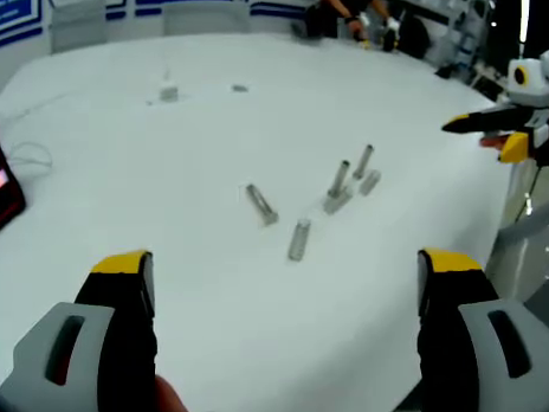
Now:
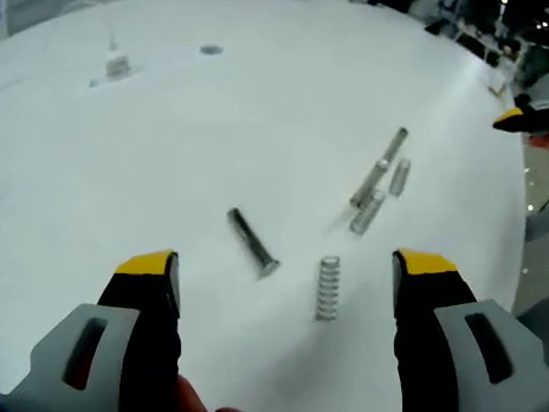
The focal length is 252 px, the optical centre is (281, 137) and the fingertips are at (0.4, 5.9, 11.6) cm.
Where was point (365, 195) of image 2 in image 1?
[336, 188]
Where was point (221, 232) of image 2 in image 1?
[237, 203]
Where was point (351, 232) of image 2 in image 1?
[324, 212]
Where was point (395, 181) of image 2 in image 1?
[365, 184]
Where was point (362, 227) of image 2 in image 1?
[331, 211]
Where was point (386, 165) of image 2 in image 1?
[356, 171]
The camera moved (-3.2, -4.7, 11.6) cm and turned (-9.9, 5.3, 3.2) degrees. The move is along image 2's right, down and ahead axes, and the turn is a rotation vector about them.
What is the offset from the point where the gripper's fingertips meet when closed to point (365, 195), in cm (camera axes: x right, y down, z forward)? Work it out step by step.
Match in image 1: (336, 188)
Lens distortion: small
With the camera's turn undone = (336, 188) rotated by (9.9, -5.3, -3.2) degrees = (313, 141)
Parallax in y = 141 − 195 = -54 px
Pixels from centre = 141 − 137 = 4 px
Depth = (focal length × move down − pixels from centre × move ahead) ÷ parallax = (252 × (-4.7) − 4 × 11.6) ÷ (-54) = (-1184.4 − 46.4) ÷ (-54) = -1230.8 ÷ (-54) = 22.8 cm
Right of the camera ≈ 8.0 cm
Down from the camera ≈ 5.6 cm
From the fingertips = (right, down, depth) − fingertips = (8.0, 5.6, 22.8) − (0.4, 5.9, 11.6) = (7.6, -0.3, 11.2) cm
Would the fingertips close on that exact spot? no
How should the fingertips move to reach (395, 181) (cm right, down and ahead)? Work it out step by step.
Match in image 1: (365, 184)
Lens distortion: too large to triangulate
Estimated depth ≈ 25.4 cm
Right of the camera ≈ 12.5 cm
Down from the camera ≈ 4.9 cm
From the fingertips = (right, down, depth) − fingertips = (12.5, 4.9, 25.4) − (0.4, 5.9, 11.6) = (12.1, -1.0, 13.8) cm
Would the fingertips close on that exact spot? no
